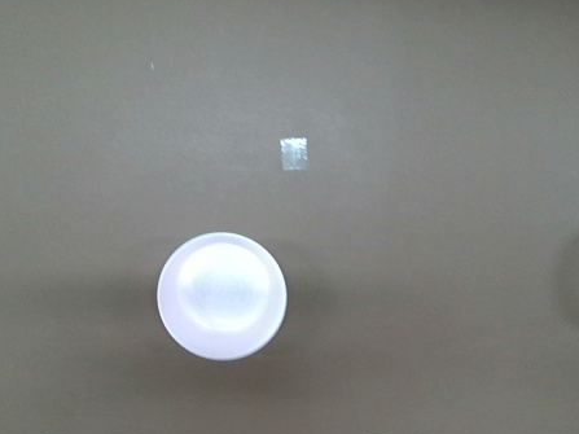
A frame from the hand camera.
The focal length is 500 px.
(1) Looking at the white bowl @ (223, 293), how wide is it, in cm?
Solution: Maybe 12.4 centimetres.
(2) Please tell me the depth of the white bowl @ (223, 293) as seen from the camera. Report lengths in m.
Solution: 0.510 metres, roughly.
